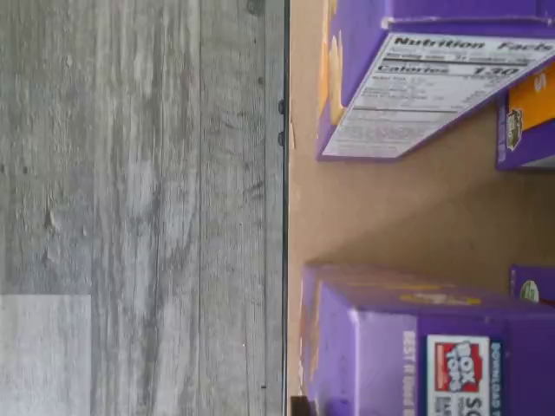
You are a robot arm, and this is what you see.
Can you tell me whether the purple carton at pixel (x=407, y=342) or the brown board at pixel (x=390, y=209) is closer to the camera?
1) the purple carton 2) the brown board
1
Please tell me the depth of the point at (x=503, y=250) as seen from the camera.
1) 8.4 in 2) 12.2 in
2
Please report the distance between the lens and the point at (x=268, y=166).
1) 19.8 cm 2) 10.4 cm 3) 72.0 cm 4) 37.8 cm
4
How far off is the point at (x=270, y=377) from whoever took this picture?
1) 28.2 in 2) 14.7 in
2
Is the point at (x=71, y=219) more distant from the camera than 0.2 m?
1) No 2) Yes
2
